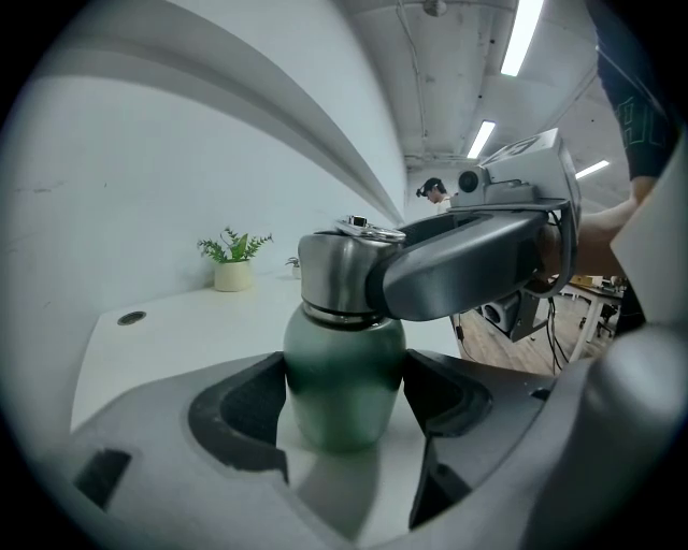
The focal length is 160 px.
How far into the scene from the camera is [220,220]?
41.8 centimetres

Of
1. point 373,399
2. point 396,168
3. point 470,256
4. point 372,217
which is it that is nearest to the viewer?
point 470,256

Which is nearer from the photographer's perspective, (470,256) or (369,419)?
(470,256)

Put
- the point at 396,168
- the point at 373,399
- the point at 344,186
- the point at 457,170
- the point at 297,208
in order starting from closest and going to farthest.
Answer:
the point at 373,399 < the point at 297,208 < the point at 344,186 < the point at 396,168 < the point at 457,170

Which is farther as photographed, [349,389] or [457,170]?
[457,170]

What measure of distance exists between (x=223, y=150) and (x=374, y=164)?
1.164 metres

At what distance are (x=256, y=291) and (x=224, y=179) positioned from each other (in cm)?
36.7

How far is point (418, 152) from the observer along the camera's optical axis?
9.739 ft

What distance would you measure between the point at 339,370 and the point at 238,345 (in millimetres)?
201

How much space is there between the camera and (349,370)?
0.061 meters

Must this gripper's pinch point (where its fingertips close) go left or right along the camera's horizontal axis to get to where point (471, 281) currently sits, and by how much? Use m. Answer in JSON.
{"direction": "right", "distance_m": 0.036}

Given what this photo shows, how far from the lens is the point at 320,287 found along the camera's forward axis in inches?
2.48

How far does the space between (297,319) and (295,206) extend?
0.743 m

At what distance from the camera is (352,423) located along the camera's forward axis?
6.8cm

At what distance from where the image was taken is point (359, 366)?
62 millimetres

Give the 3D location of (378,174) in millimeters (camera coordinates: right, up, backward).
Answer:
(320, 903, -1318)

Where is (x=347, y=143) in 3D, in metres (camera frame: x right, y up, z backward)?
(0.024, 0.746, -0.778)

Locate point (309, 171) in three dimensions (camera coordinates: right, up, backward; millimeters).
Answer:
(-177, 528, -742)

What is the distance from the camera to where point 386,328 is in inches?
2.60

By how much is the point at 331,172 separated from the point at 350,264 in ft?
3.553

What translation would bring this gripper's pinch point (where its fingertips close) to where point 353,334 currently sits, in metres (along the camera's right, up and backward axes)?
(-0.004, 0.030, 0.049)

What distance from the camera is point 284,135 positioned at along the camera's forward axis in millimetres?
552

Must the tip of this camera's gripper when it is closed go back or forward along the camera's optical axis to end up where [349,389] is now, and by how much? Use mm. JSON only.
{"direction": "back", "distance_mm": 47}

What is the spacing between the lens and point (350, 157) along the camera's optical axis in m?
0.947

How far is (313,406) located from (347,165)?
1.332 m

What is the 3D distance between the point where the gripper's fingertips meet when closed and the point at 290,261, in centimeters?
49.6

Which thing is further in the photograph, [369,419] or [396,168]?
[396,168]
